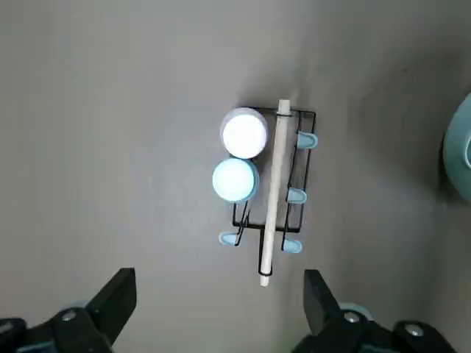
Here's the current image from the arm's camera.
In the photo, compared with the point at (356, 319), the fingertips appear higher.
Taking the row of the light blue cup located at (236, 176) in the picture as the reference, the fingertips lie below it.
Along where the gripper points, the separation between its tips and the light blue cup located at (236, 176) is 23 centimeters.
